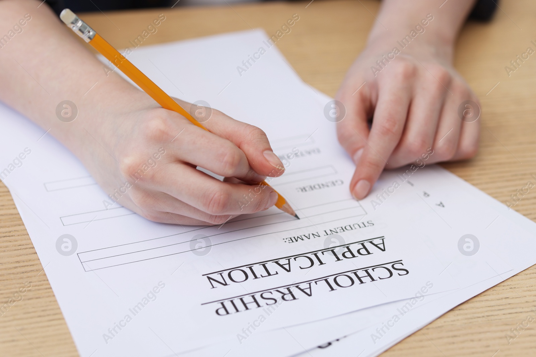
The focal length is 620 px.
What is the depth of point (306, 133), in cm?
47.3
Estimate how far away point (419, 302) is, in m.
0.35
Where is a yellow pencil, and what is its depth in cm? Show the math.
Pixel: (141, 79)
Endpoints: (63, 11), (299, 217)
Size in pixels = √((299 - 63)² + (217 - 11)²) = 313 px
Real size ≈ 17.5 cm
Depth = focal length × real size / size in pixels = 620 × 17.5 / 313 = 34.7 cm
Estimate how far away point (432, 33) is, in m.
0.52
